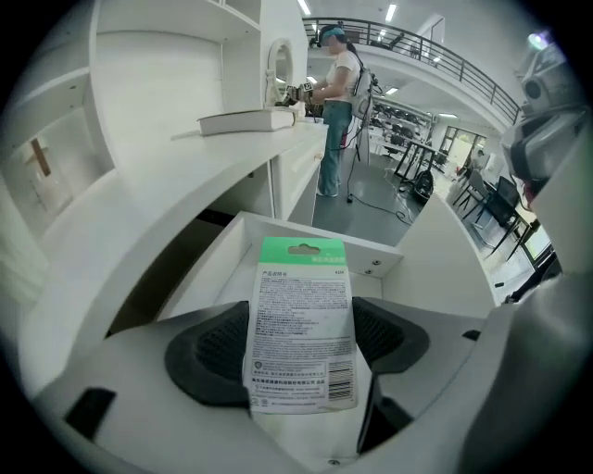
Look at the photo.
farther from viewpoint the spot at <288, 267> vs the spot at <271, 126>	the spot at <271, 126>
distance from the spot at <320, 193> to the spot at <285, 290>	161.4 centimetres
measured depth of the spot at <285, 290>	9.1 centimetres
